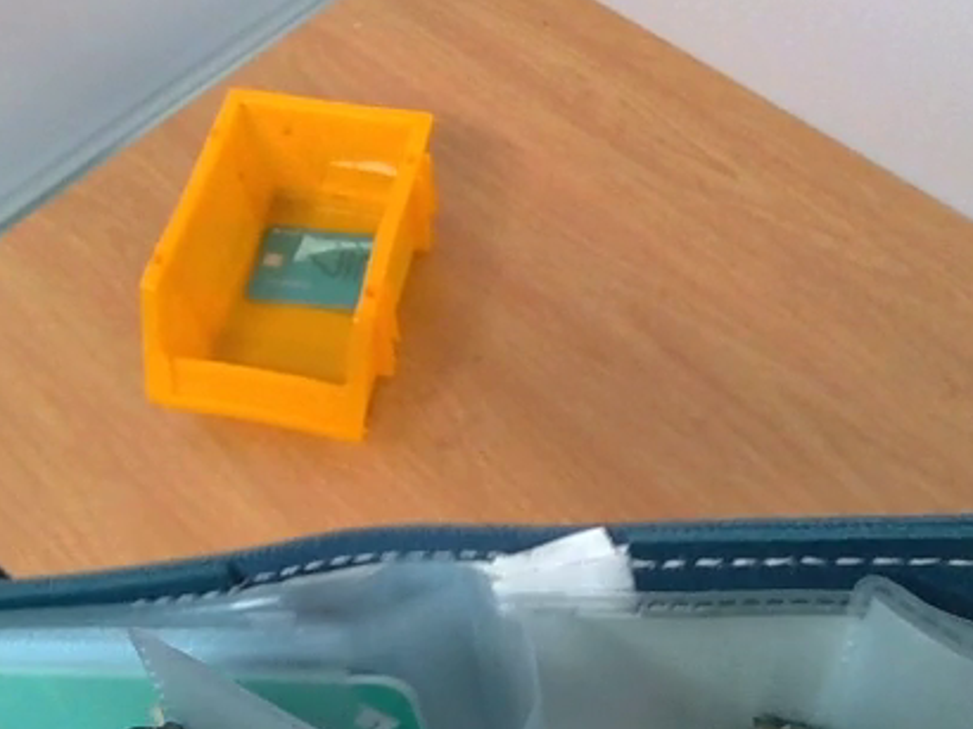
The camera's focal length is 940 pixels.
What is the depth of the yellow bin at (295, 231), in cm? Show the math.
Physical span: about 18.4 cm
Edge pixels: (256, 420), (315, 100)
Span in the image = sqrt((315 - 256)^2 + (420 - 100)^2) = 325 px
Distance from the camera = focal length * physical span / span in the image = 940 * 18.4 / 325 = 53.2 cm
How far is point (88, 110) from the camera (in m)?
0.657
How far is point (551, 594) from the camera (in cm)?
9.0
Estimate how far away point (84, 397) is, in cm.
52.8
